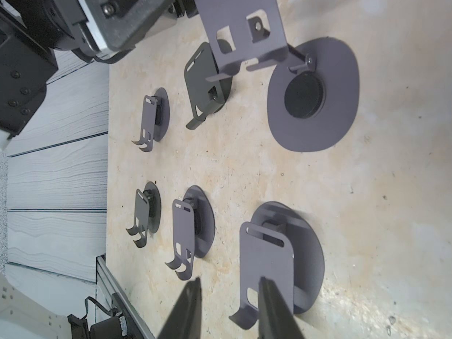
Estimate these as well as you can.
For the fingers to line up with the grey-purple folding metal phone stand at (280, 251), the hand should shift 3.8 centimeters right.
From the viewpoint of this photo, the grey-purple folding metal phone stand at (280, 251) is 19.0 centimeters away.
